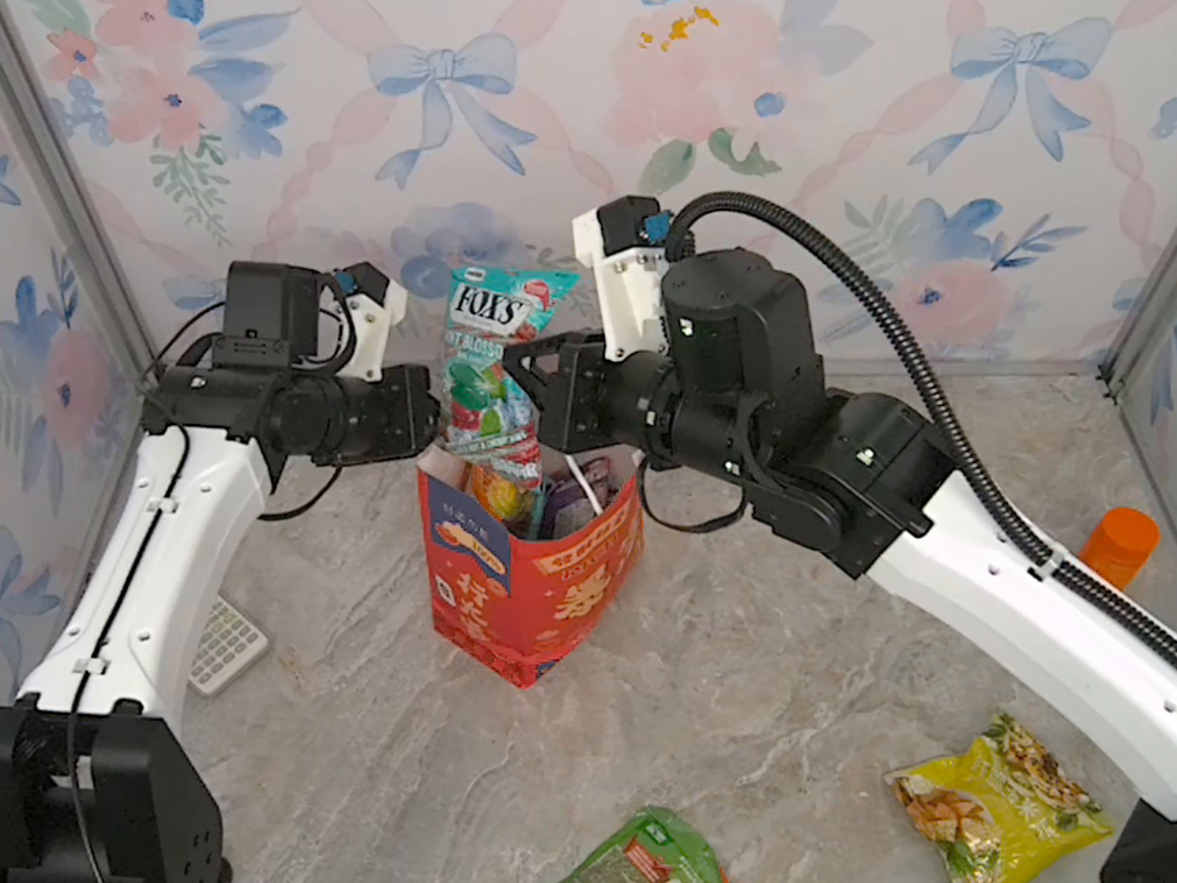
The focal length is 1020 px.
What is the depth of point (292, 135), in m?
1.029
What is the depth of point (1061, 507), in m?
1.108
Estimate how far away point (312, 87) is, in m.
0.996
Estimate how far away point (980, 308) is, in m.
1.207
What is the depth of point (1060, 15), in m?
0.939
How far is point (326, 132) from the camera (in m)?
1.032
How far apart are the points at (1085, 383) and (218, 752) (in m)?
1.055
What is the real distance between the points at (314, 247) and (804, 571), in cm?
63.9
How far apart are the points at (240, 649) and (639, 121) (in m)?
0.653
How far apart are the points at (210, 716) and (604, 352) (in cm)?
58.7
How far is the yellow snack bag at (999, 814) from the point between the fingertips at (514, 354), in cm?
56.7
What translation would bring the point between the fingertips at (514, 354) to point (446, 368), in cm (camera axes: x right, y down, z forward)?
-5.3, 0.3, 5.8
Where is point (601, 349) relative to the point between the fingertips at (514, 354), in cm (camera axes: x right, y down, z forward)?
5.6, 0.7, -8.6
